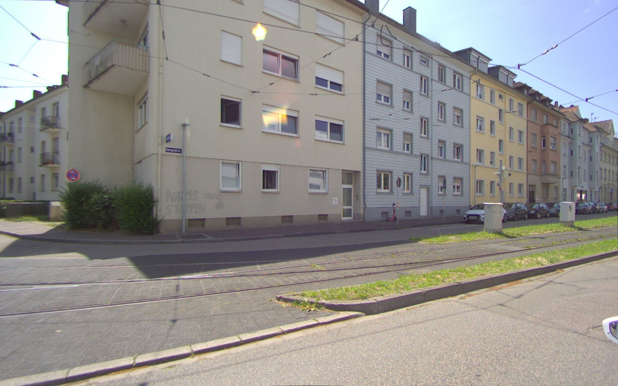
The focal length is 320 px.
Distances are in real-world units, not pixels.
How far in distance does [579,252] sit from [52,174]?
116 feet

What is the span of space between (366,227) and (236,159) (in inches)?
310

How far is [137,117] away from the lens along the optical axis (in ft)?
54.7

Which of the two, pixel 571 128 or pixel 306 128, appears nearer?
pixel 306 128

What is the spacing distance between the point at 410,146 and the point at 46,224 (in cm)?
2325

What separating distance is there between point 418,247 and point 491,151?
28915 mm

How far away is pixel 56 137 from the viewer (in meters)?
26.4

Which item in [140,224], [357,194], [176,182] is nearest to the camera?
[140,224]

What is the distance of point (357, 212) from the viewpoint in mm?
20996

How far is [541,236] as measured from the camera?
1336cm

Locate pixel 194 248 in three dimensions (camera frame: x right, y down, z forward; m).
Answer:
(-3.54, 1.54, 9.58)

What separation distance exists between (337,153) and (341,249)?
1119 cm

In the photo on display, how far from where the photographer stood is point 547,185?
4455 cm

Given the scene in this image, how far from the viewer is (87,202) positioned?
1455cm

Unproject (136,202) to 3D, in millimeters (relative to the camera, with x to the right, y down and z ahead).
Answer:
(-7180, 269, 13003)

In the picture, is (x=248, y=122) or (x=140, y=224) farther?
(x=248, y=122)

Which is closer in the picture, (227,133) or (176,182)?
(176,182)

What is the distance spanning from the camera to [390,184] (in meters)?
23.0

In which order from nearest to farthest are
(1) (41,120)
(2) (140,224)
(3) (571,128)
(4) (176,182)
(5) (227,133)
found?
(2) (140,224) < (4) (176,182) < (5) (227,133) < (1) (41,120) < (3) (571,128)

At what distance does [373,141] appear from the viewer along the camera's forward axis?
857 inches

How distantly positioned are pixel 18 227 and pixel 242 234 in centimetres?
1081

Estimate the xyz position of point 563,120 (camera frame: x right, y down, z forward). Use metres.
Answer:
(39.10, -11.16, 49.19)

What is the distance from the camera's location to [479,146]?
31.6 m
